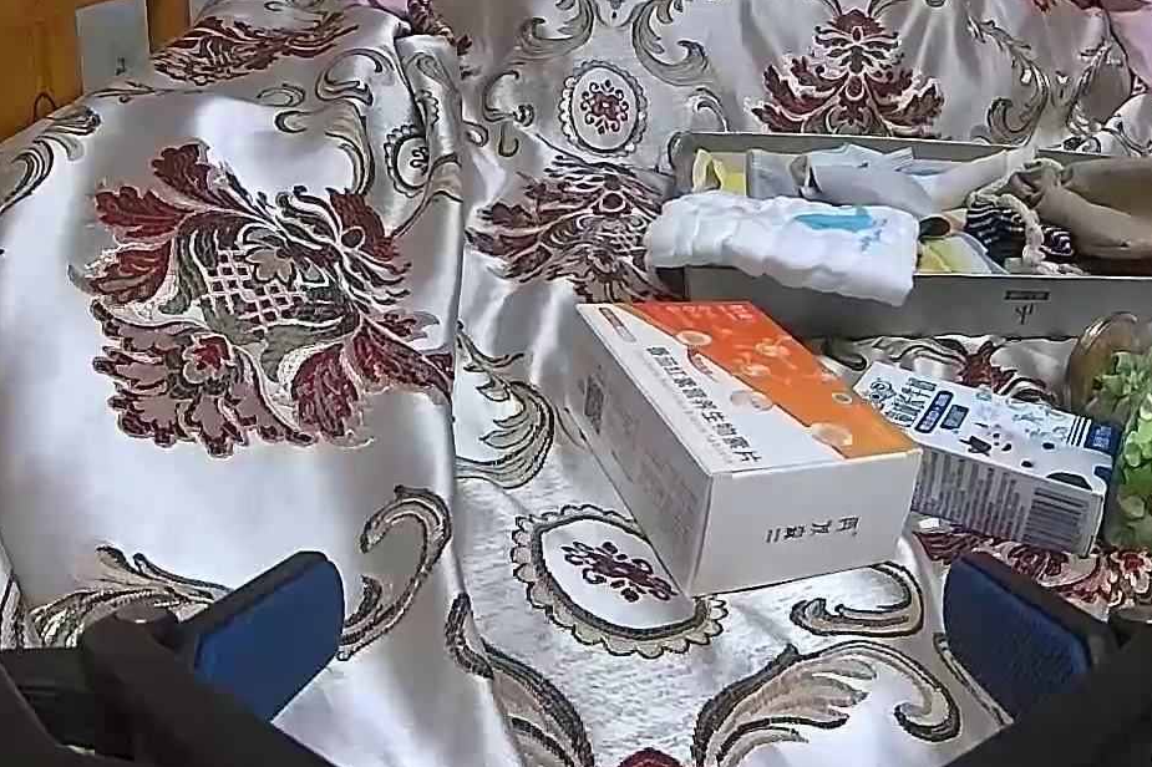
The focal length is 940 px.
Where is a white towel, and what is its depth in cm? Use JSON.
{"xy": [791, 245], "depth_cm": 39.1}
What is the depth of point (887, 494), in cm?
28.0
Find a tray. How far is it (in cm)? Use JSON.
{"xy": [1071, 300], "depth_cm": 42.2}
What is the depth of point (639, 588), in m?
0.253
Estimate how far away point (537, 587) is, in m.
0.243
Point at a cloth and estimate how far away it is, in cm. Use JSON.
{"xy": [236, 252], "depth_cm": 29.9}
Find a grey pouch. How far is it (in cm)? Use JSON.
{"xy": [1120, 209], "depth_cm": 46.8}
